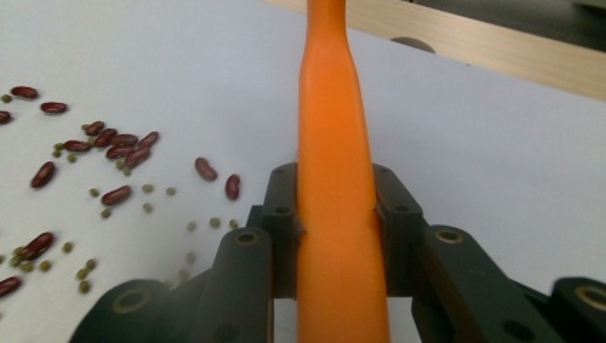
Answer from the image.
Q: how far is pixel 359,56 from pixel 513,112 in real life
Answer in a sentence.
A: A string stretched from pixel 513,112 to pixel 359,56 would measure 117 millimetres.
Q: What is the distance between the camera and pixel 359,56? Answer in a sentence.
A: Seen from the camera, pixel 359,56 lies at a depth of 243 millimetres.
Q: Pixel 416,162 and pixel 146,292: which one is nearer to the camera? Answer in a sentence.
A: Out of pixel 416,162 and pixel 146,292, closest to the camera is pixel 146,292.
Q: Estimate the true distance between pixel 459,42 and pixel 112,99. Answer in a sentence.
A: The estimated distance from pixel 112,99 to pixel 459,42 is 294 millimetres.
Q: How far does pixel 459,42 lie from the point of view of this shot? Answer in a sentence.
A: In camera coordinates, pixel 459,42 has a depth of 285 millimetres.
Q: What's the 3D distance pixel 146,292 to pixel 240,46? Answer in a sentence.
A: From pixel 146,292 to pixel 240,46 it is 224 millimetres.
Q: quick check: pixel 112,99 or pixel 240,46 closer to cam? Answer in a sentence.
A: Of pixel 112,99 and pixel 240,46, the one in front from the camera's view is pixel 112,99.
